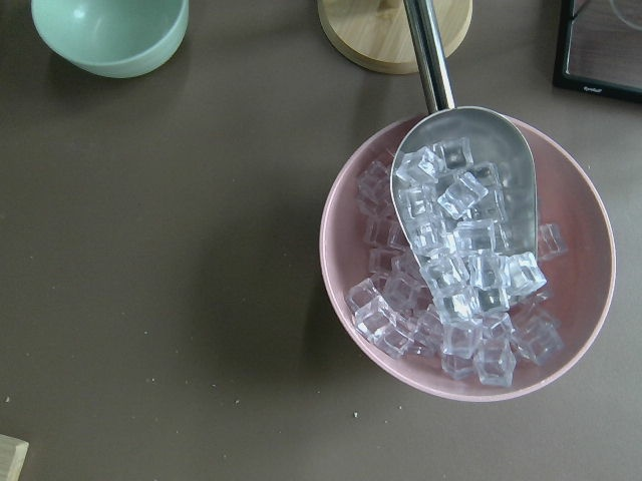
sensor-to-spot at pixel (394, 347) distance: 34 cm
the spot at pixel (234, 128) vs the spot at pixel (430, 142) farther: the spot at pixel (234, 128)
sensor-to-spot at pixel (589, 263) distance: 33 cm
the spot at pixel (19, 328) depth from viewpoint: 40 cm
